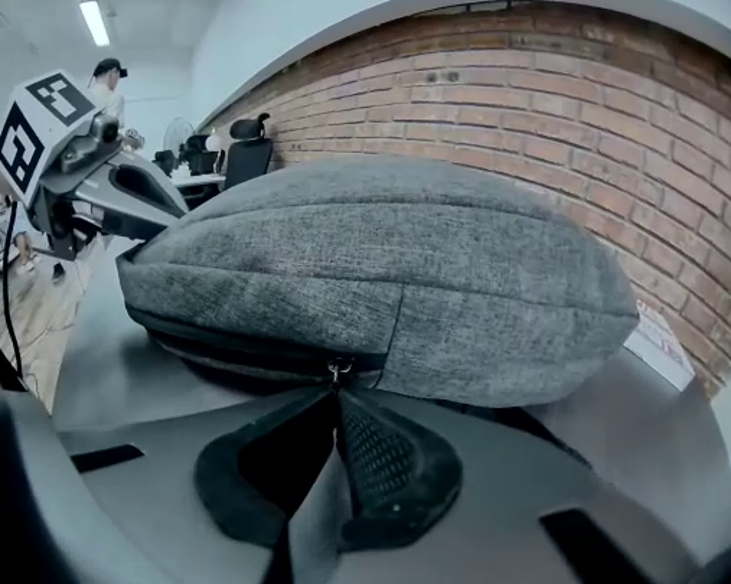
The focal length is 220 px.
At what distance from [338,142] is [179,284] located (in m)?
0.94

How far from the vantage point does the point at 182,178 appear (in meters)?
1.25

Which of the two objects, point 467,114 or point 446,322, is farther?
point 467,114

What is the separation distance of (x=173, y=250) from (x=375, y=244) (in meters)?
0.13

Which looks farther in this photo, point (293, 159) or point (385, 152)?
point (293, 159)

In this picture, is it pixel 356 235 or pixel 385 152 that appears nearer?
pixel 356 235

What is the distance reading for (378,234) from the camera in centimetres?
10.9

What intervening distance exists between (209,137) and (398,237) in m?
1.94

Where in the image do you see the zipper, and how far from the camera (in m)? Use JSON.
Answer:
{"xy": [232, 341], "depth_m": 0.111}

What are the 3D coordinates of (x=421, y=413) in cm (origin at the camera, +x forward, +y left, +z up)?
(7.3, -2.1, -4.3)

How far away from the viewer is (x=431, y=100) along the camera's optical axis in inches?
20.20

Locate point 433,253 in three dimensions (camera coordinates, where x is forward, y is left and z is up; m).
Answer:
(0.111, -0.035, 0.020)

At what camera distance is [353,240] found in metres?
0.11

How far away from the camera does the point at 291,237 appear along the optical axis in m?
0.11

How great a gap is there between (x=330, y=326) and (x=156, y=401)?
0.13m

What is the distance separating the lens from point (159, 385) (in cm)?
10.8

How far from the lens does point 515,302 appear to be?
0.11m

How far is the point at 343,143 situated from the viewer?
2.574 feet
